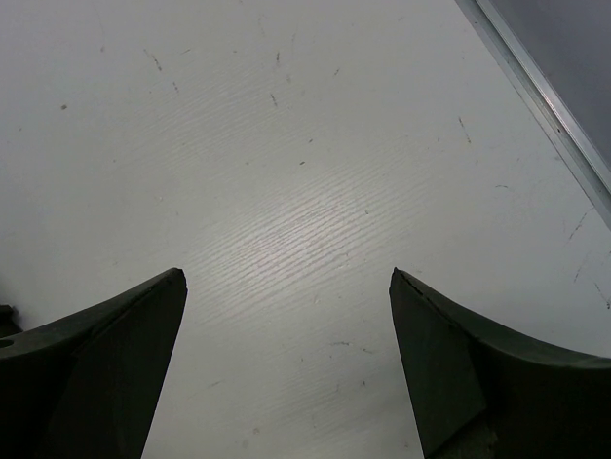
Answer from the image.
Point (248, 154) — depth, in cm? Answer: About 35.7cm.
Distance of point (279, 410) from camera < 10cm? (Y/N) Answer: N.
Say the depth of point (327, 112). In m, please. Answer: 0.350m from the camera.
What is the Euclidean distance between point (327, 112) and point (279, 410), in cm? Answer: I'd say 26.5cm.
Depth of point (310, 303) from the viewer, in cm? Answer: Around 32.7cm.
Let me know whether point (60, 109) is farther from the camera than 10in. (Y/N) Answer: Y.
